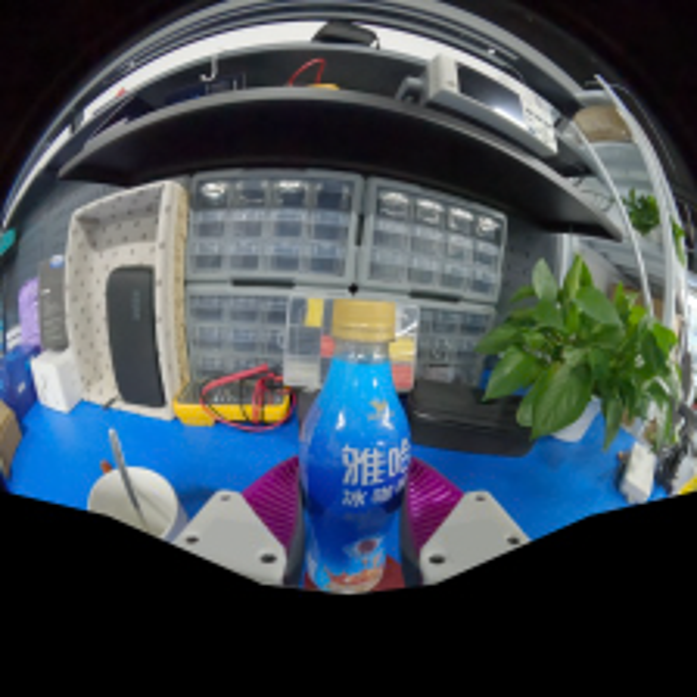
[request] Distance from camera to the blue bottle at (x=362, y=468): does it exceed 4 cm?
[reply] Yes
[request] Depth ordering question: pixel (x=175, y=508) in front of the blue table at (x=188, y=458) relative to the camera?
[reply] Yes
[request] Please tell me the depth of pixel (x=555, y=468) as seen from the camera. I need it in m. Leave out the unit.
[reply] 0.298
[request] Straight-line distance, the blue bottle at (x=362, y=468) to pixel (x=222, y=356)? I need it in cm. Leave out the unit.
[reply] 39.5
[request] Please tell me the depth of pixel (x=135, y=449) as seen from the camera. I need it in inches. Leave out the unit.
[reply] 10.1
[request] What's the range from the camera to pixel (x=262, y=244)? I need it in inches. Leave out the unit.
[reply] 15.0
